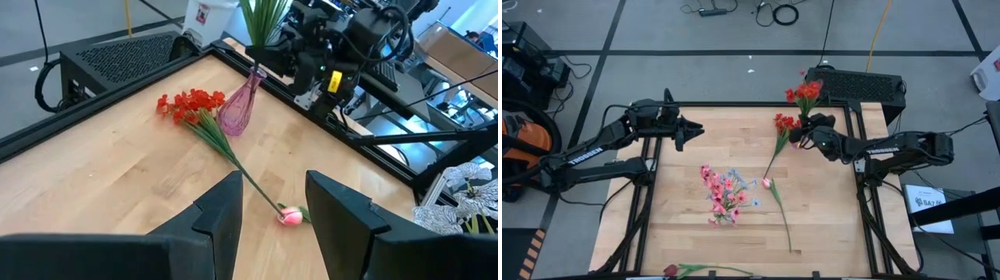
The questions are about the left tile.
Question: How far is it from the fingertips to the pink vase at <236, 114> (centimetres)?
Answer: Approx. 43.8 cm.

